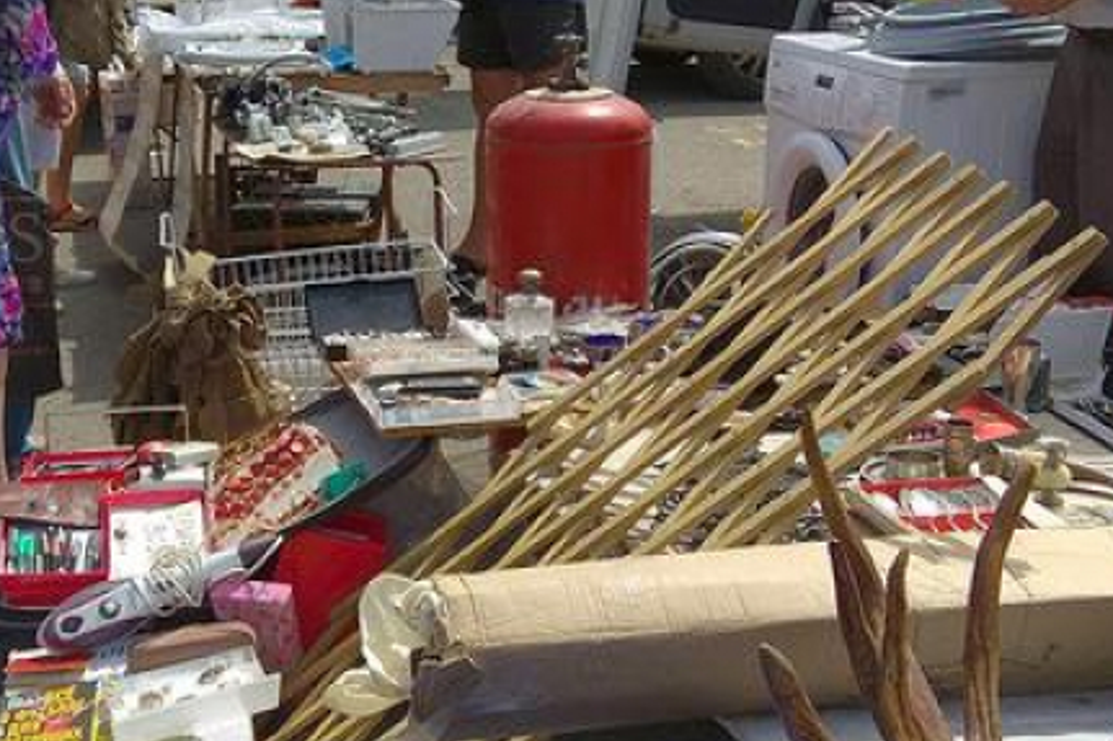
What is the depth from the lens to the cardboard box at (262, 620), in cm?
289.5
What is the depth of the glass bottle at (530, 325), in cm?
380.9
